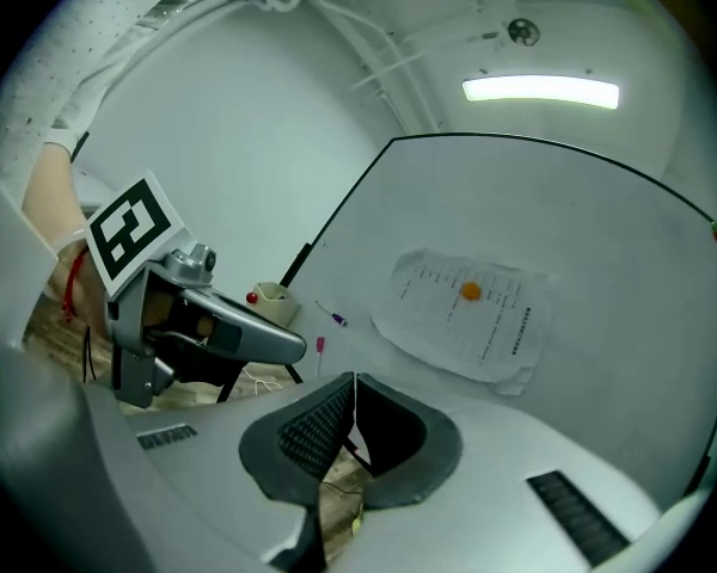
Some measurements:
Input: Give me the depth of the paper at pixel (x=471, y=314).
Output: about 11.1 in
Input: Tell me how far into the scene the spot at (x=261, y=339) sits, measured from the camera.
Output: about 4.8 in
Input: Can you tell if the spot at (x=290, y=147) is more than 30 in away from the camera? Return a boolean.
Output: true
Input: Distance of the spot at (x=314, y=297) from the lens?
Output: about 19.8 in
Input: farther from camera: the spot at (x=351, y=308) or the spot at (x=390, y=179)?
Output: the spot at (x=390, y=179)
